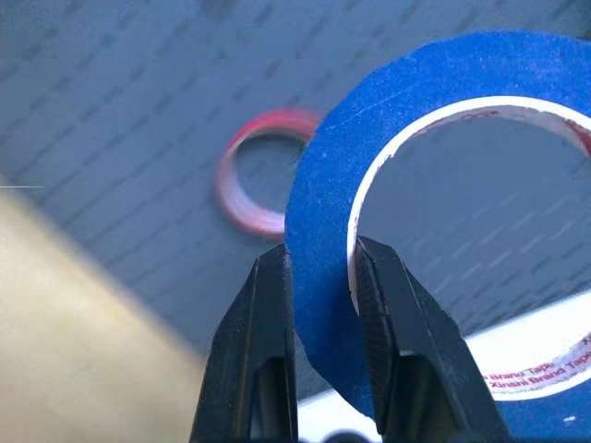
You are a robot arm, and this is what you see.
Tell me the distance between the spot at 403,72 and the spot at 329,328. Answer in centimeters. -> Approximately 7.2 centimeters.
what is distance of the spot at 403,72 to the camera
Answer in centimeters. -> Approximately 9.9 centimeters.
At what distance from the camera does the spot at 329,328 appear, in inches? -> Somewhere near 3.8 inches.
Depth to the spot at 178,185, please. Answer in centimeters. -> The depth is 26.4 centimeters.
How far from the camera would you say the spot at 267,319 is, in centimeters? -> The depth is 6.8 centimeters.
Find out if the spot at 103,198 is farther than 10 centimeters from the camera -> Yes.
